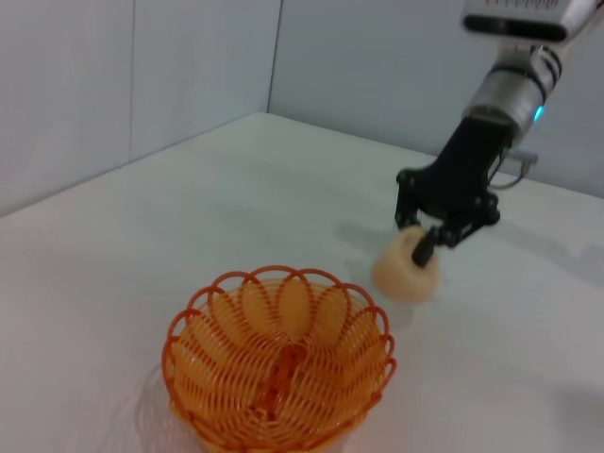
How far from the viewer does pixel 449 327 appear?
495 mm

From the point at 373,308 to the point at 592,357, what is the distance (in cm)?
20.7

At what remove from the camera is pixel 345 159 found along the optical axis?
2.791 ft

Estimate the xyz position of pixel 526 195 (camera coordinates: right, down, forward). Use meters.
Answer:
(0.337, -0.049, 0.848)

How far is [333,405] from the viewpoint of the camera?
375mm

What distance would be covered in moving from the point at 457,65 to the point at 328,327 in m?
0.601

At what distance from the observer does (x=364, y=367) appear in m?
0.398

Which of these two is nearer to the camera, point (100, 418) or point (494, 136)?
point (100, 418)

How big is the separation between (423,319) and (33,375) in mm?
306

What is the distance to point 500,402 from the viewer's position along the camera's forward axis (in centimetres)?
41.9

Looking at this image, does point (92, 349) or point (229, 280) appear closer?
point (92, 349)

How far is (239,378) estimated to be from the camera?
0.382 metres

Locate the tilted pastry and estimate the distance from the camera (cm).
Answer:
(401,274), 46.8 cm

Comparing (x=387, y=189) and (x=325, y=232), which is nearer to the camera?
(x=325, y=232)

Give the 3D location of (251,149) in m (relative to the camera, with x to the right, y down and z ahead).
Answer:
(-0.063, -0.113, 0.819)

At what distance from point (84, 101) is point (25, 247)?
17.3 cm

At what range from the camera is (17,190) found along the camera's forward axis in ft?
1.773

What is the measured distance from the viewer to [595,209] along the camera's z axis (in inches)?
33.45
